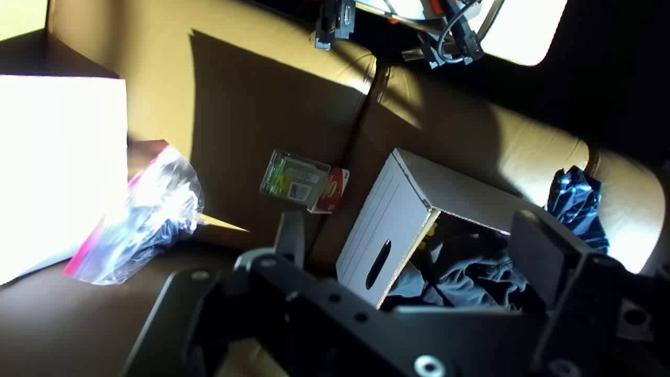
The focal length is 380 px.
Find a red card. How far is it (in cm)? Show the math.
Position in the image: (331, 193)
Edge pixels: (323, 212), (342, 168)
Size in the image = sqrt((342 - 323)**2 + (212 - 168)**2) = 48 px
True size ~ 10.7 cm
Distance = focal length * true size / size in the image = 380 * 10.7 / 48 = 84.7 cm
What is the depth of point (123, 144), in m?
0.677
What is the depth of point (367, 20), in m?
0.783
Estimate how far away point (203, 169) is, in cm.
73.9
